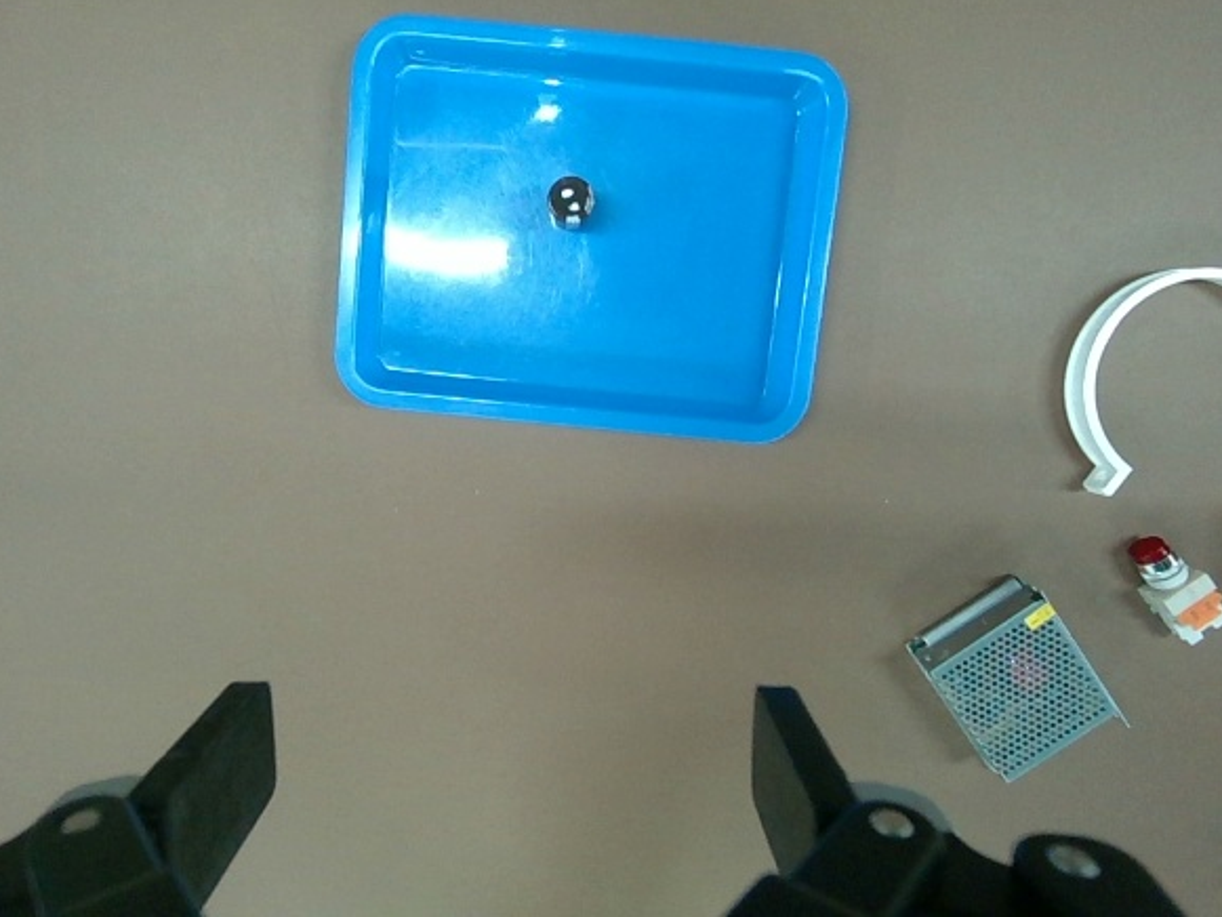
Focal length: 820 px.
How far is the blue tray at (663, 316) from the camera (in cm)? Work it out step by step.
True size ~ 33.1 cm
Edges: (345, 206), (826, 251)
Size in the image = sqrt((826 - 345)**2 + (251 - 206)**2) = 483 px
Distance from the camera = focal length * true size / size in the image = 820 * 33.1 / 483 = 56.2 cm
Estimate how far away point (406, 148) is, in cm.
57.4
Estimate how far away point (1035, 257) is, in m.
0.59
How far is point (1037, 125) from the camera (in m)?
0.57
